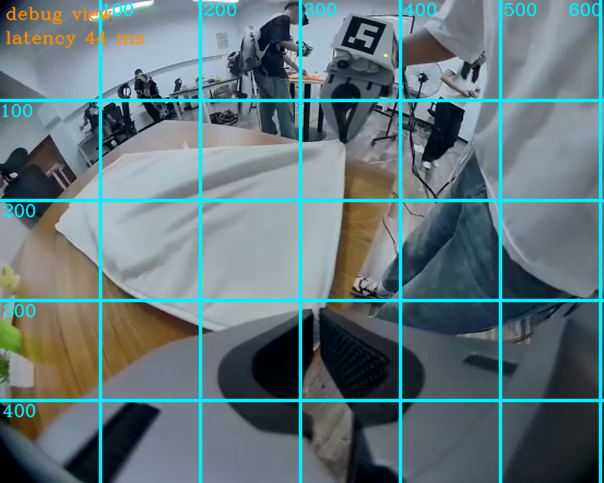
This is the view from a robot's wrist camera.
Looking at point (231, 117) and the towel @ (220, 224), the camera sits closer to the towel @ (220, 224).
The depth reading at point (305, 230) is 16.5 cm.
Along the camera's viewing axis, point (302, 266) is 14.6 cm out.
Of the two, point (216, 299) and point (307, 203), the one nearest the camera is point (216, 299).
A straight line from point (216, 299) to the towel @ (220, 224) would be 8.5 cm long.
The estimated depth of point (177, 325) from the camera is 12.1 cm.
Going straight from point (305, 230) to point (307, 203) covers 4.0 cm.
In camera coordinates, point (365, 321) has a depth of 8.7 cm.
